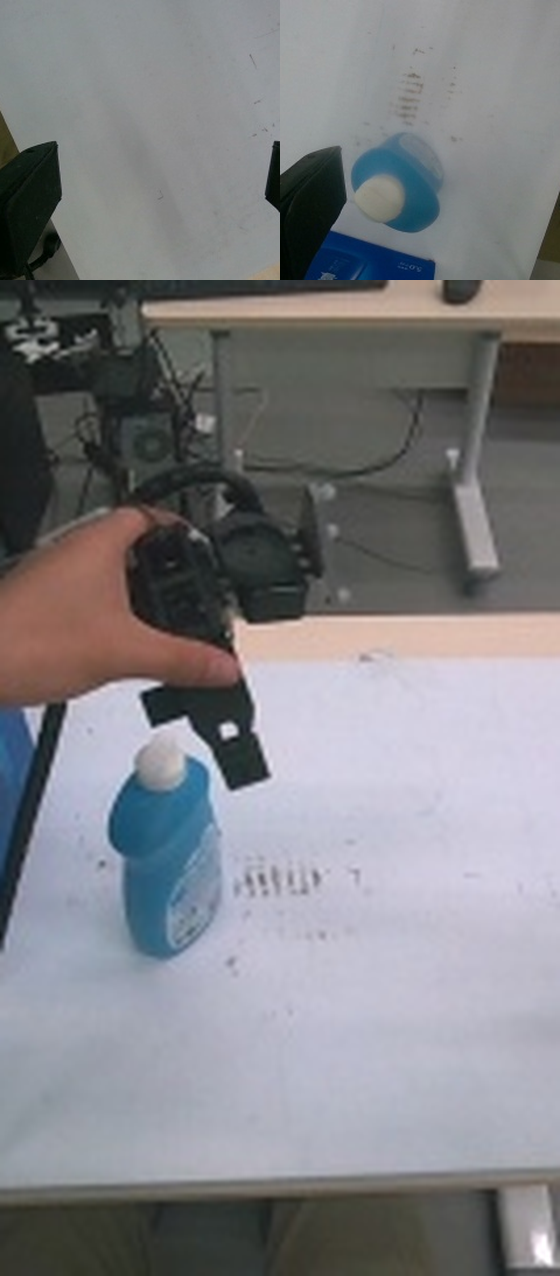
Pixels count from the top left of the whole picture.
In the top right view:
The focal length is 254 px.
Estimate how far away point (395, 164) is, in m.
0.197
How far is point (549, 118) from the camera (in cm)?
34.5
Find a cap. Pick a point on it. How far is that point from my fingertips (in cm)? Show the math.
Where the fingertips would meet: pixel (450, 157), depth ≈ 11.4 cm
Cap: pixel (379, 198), depth ≈ 17.1 cm
Ahead = object depth - fingertip depth = 17.1 - 11.4 = 5.7 cm
Right of the fingertips ≈ -4.2 cm
Down from the fingertips ≈ 3.2 cm
Straight-line distance = √(ahead² + right² + down²) = √(5.7² + (-4.2)² + 3.2²) = 7.8 cm
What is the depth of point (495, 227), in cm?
36.6
